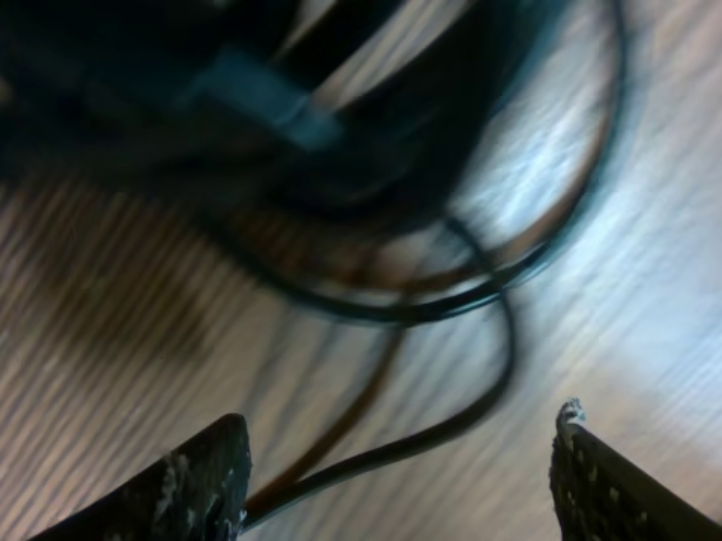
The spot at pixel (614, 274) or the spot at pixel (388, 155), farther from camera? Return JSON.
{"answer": "spot at pixel (614, 274)"}
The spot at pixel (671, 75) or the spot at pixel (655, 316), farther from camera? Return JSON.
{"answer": "spot at pixel (655, 316)"}
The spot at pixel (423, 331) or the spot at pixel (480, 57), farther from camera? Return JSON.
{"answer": "spot at pixel (423, 331)"}
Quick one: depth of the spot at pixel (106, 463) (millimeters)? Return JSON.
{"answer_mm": 124}
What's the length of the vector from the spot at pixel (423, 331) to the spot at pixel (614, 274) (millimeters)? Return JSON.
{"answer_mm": 52}
